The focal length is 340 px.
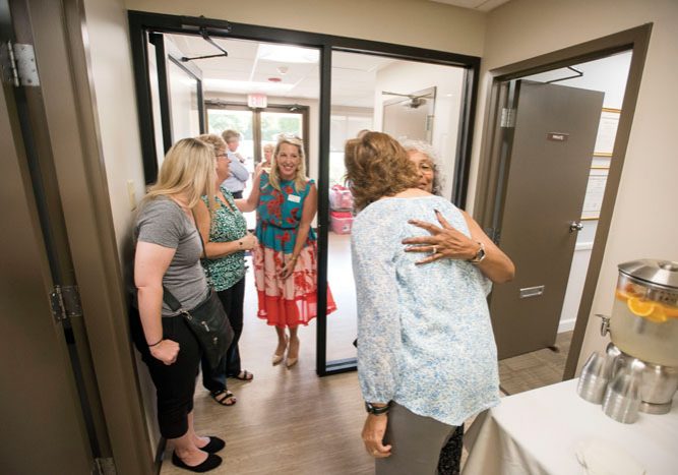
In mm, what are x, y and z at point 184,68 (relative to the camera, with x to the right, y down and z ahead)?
(-979, -1069, 2158)

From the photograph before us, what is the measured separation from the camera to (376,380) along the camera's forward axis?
0.93 m

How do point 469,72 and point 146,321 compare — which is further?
point 469,72

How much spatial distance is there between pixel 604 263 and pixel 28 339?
2.21 meters

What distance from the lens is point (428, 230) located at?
0.96 metres

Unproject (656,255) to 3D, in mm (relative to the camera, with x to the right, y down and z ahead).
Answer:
(1223, 71, 1314)

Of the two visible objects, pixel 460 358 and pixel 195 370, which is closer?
pixel 460 358

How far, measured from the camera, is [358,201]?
1.09m

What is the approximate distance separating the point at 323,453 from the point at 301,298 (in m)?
0.90

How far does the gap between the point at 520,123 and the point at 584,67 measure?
0.81m

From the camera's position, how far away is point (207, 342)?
4.72 ft

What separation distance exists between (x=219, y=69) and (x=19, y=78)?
343 centimetres

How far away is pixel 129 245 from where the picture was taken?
57.0 inches

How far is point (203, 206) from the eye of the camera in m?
1.64

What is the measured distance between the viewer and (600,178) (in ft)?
9.20

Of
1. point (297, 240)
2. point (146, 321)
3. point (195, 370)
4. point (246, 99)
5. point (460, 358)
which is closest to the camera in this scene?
point (460, 358)

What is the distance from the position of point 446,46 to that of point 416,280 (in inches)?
69.3

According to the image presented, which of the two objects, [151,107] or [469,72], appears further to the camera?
[469,72]

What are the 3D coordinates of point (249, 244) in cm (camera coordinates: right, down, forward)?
(-49, 4, 187)

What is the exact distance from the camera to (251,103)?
589 cm

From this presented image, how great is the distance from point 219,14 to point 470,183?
5.83ft

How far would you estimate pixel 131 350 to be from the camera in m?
1.34

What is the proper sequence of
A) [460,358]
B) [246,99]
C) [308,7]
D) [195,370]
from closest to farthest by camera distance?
[460,358]
[195,370]
[308,7]
[246,99]
